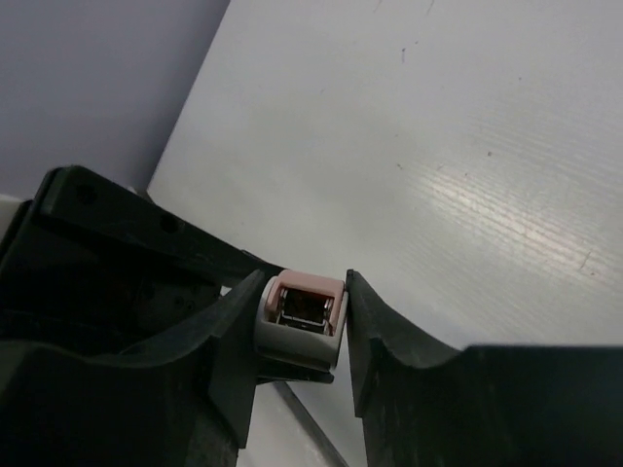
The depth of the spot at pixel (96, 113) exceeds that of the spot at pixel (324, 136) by 18.7 cm.
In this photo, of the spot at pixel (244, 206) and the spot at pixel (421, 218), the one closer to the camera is the spot at pixel (421, 218).
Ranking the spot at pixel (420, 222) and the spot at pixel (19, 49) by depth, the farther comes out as the spot at pixel (19, 49).
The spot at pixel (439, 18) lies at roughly 33.9 cm from the camera.
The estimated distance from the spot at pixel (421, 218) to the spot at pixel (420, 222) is 0.4 cm.
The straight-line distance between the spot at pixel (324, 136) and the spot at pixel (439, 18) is 15.2 cm.
